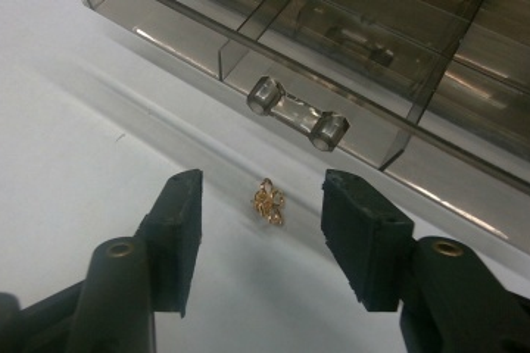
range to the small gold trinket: 13cm
